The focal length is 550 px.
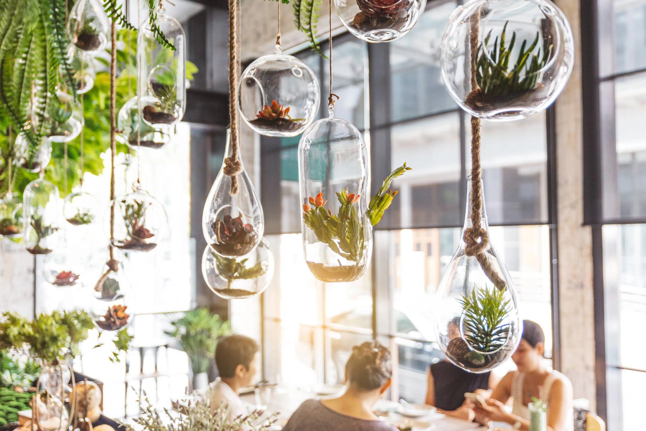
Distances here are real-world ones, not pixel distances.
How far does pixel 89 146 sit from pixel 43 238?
0.77 metres

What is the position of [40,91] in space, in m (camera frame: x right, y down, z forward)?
(-0.69, -0.30, 1.35)

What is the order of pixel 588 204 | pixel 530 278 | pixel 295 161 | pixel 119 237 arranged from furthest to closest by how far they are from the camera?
pixel 295 161, pixel 530 278, pixel 588 204, pixel 119 237

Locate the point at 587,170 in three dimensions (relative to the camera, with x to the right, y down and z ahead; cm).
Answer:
(141, -24, 293)

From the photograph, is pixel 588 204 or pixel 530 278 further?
pixel 530 278

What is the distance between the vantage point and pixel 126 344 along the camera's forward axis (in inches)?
86.0

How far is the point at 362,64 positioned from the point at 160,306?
2972 millimetres

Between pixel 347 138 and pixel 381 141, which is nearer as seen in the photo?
pixel 347 138

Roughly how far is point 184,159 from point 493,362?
17.3 ft

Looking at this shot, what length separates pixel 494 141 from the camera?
3451 mm

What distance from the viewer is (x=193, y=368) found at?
4957mm

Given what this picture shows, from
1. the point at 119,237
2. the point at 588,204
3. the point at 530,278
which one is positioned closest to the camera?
the point at 119,237

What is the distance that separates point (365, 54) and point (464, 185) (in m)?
1.41

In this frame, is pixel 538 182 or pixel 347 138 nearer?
pixel 347 138

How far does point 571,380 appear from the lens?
9.92 ft

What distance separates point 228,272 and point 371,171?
11.4 feet

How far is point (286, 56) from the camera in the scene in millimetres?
873

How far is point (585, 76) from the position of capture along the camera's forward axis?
296 cm

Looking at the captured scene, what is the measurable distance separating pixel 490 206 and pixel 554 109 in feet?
2.25

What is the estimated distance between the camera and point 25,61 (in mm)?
1312

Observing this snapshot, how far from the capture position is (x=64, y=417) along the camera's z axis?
171cm

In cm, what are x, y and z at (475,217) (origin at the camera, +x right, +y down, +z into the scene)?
(19, 0, 67)

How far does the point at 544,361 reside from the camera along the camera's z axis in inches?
126
